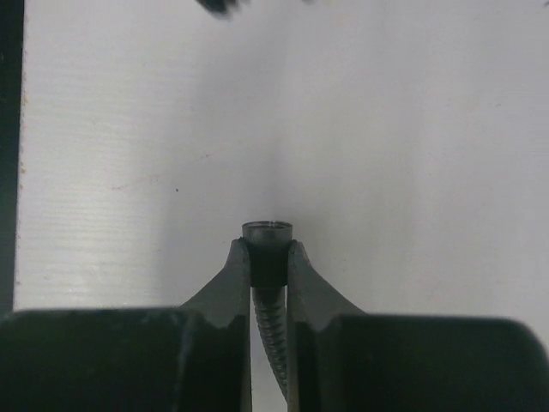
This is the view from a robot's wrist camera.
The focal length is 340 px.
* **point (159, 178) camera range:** 16 cm.
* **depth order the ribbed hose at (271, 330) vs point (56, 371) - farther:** The ribbed hose at (271, 330).
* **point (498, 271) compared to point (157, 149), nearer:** Point (157, 149).
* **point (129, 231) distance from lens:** 16 cm.
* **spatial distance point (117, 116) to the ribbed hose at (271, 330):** 12 cm.
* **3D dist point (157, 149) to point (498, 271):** 20 cm.
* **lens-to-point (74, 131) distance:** 15 cm.
